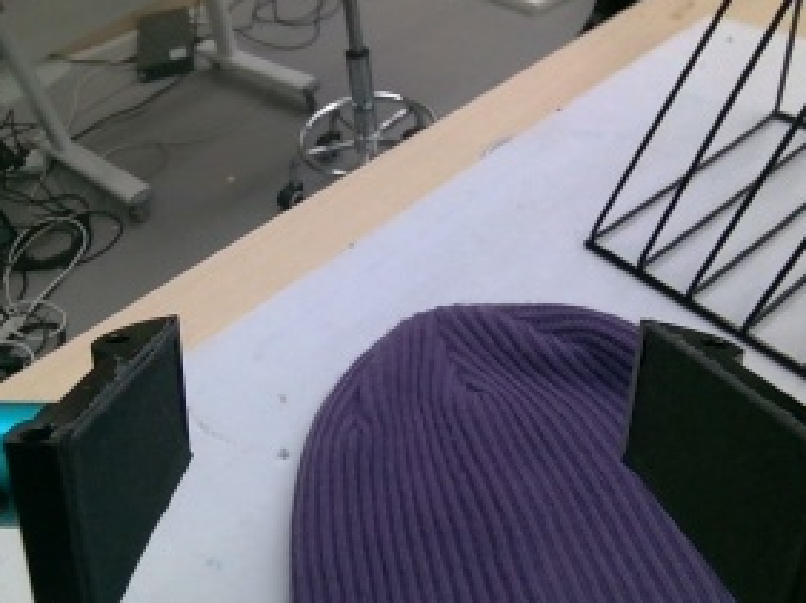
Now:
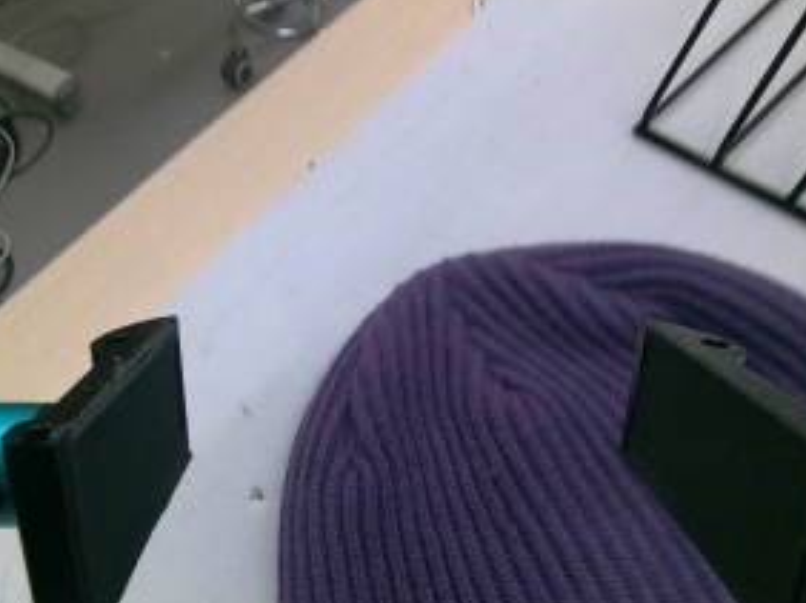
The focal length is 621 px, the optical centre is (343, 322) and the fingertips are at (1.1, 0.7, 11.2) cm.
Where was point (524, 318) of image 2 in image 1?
[487, 347]
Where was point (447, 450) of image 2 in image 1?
[424, 424]
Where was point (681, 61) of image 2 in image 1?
[613, 202]
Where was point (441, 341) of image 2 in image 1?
[428, 355]
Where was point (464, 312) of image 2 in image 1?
[446, 340]
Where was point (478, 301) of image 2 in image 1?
[457, 334]
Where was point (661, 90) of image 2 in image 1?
[604, 218]
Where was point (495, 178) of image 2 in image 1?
[483, 264]
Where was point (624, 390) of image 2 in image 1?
[552, 399]
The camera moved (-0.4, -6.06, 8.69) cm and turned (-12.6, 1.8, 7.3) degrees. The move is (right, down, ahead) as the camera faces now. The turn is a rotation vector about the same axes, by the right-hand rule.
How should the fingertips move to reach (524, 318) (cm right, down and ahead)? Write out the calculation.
Same point in image 1: (487, 347)
Lens distortion: small
With the camera's turn undone = (487, 347) rotated by (12.6, -1.8, -7.3) degrees = (462, 192)
Disparity in y = 192 − 318 = -126 px
Pixels from centre = 192 − 322 = -130 px
Depth = (focal length × move down − pixels from centre × move ahead) ÷ disparity = (621 × (-6.06) − (-130) × 8.69) ÷ (-126) = (-3763.26 − (-1129.7)) ÷ (-126) = -2633.56 ÷ (-126) = 20.9 cm
Right of the camera = (x − centre x) × depth ÷ focal length = (524 − 343) × 20.9 ÷ 621 = 6.1 cm
Down from the camera = (y − centre y) × depth ÷ focal length = (318 − 322) × 20.9 ÷ 621 = -0.1 cm
Offset = (right, down, depth) − fingertips = (6.1, -0.1, 20.9) − (1.1, 0.7, 11.2) = (5.0, -0.8, 9.7) cm
Between the fingers? no
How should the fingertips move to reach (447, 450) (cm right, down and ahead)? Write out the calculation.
Same point in image 1: (424, 424)
Lens distortion: small
With the camera's turn undone = (424, 424) rotated by (12.6, -1.8, -7.3) degrees = (407, 277)
Disparity in y = 277 − 450 = -173 px
Pixels from centre = 277 − 322 = -45 px
Depth = (focal length × move down − pixels from centre × move ahead) ÷ disparity = (621 × (-6.06) − (-45) × 8.69) ÷ (-173) = (-3763.26 − (-391.05)) ÷ (-173) = -3372.21 ÷ (-173) = 19.5 cm
Right of the camera = (x − centre x) × depth ÷ focal length = (447 − 343) × 19.5 ÷ 621 = 3.3 cm
Down from the camera = (y − centre y) × depth ÷ focal length = (450 − 322) × 19.5 ÷ 621 = 4.0 cm
Offset = (right, down, depth) − fingertips = (3.3, 4.0, 19.5) − (1.1, 0.7, 11.2) = (2.2, 3.3, 8.3) cm
Between the fingers? no
